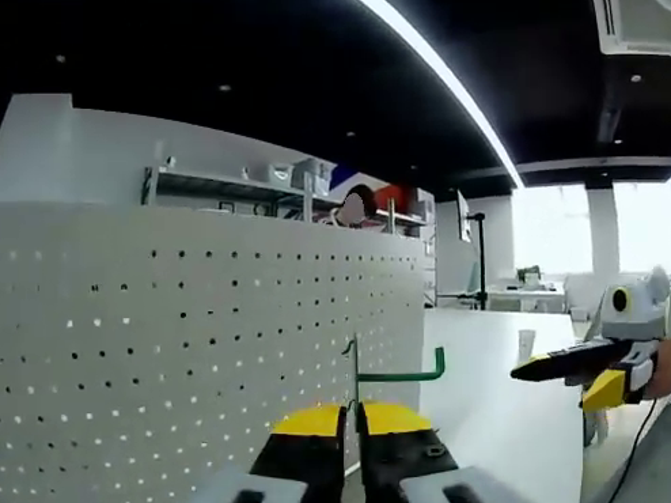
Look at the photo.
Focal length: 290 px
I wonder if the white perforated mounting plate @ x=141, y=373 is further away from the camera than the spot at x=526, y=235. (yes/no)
No
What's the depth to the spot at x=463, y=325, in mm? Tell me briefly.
Seen from the camera, the spot at x=463, y=325 lies at a depth of 1413 mm.
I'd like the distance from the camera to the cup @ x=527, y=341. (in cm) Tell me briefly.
The depth of the cup @ x=527, y=341 is 81.8 cm.
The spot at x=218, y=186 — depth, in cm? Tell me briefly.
The spot at x=218, y=186 lies at roughly 240.3 cm from the camera.
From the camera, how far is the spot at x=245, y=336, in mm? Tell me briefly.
From where the picture was taken, the spot at x=245, y=336 is about 257 mm away.
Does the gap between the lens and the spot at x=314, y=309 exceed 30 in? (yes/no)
No
